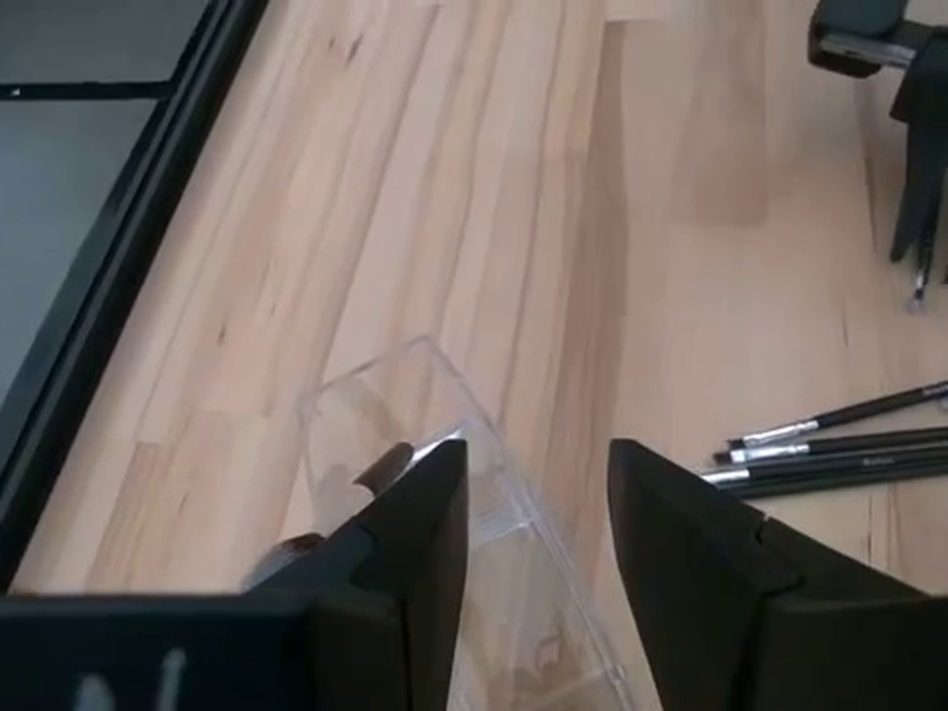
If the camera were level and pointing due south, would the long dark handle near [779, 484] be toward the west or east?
west
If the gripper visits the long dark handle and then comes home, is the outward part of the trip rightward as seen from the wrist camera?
yes
